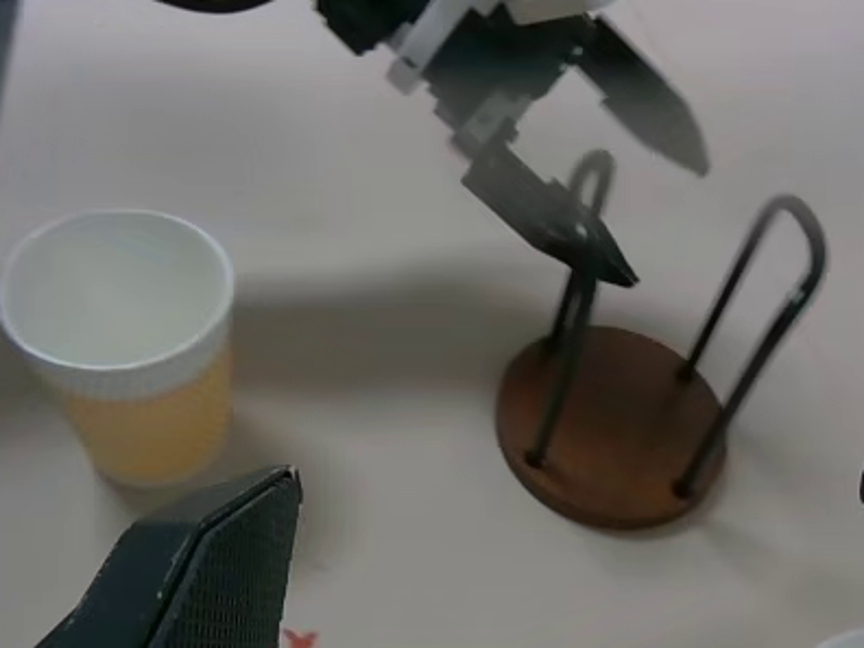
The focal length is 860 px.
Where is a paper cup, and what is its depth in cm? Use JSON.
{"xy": [112, 302], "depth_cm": 31.0}
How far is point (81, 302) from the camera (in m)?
0.303
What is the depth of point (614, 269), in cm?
33.2
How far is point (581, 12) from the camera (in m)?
0.261
